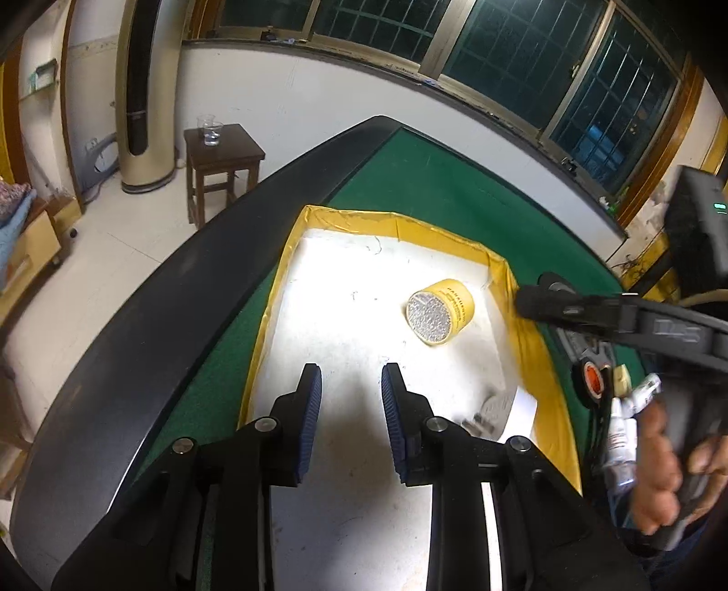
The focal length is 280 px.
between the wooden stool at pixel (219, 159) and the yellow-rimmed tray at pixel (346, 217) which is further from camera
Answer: wooden stool
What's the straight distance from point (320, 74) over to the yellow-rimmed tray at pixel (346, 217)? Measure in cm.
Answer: 121.1
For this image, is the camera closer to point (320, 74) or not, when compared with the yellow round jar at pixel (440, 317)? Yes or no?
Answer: no
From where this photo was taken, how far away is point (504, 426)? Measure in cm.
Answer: 12.4
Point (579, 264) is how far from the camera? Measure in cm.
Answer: 45.4
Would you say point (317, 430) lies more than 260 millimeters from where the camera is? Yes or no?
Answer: no
